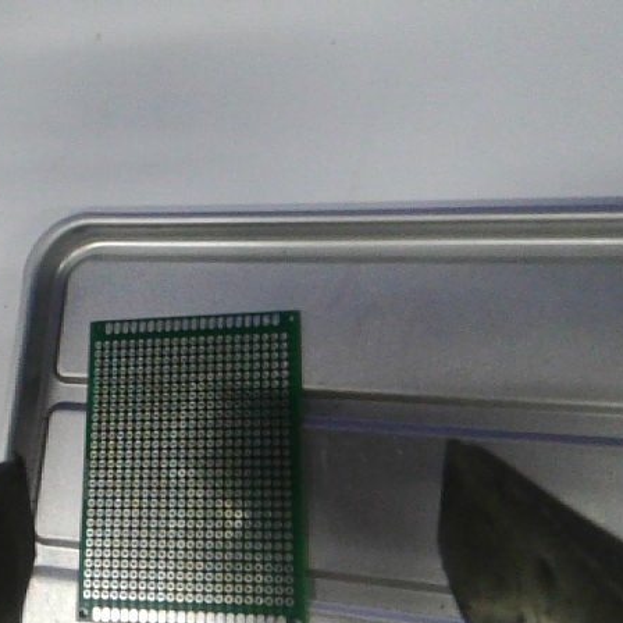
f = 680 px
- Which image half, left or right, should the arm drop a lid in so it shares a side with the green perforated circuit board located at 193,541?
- Left
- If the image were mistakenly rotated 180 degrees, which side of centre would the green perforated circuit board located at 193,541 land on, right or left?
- Right
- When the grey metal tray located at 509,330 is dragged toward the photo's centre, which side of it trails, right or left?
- Right
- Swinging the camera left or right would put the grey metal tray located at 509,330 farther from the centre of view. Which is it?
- Left
